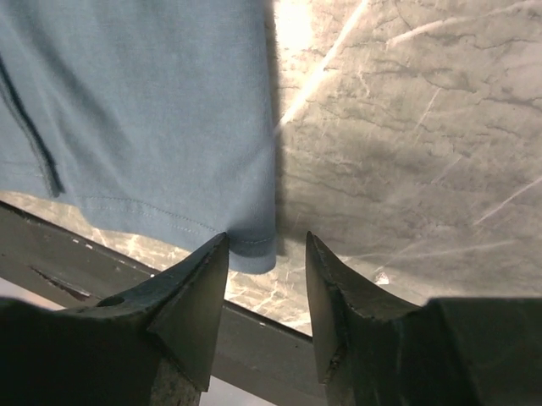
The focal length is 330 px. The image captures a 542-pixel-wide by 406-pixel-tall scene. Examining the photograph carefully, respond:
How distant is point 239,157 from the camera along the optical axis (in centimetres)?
13.0

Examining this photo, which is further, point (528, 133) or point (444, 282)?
point (444, 282)

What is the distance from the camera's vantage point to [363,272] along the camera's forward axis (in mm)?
154

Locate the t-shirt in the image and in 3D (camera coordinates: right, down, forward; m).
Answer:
(144, 110), at (-0.053, -0.036, 0.132)

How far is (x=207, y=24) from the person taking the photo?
10.5 cm

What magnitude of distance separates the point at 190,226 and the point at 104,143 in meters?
0.054

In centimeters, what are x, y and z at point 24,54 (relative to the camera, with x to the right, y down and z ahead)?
(-10.1, -5.9, 13.1)

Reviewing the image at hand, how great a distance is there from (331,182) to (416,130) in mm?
36

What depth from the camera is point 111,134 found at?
0.472ft

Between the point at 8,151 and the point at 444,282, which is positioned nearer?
the point at 444,282

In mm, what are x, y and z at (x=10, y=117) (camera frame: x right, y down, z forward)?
(-136, -43, 167)

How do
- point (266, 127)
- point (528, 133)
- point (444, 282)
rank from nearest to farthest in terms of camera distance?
point (528, 133) → point (266, 127) → point (444, 282)

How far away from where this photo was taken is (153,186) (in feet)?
0.514

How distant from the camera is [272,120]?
12.2 centimetres

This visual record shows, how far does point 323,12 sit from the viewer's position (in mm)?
94

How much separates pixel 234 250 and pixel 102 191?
0.239 ft

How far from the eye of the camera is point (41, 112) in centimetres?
16.0

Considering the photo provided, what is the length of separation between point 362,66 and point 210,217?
0.308 feet
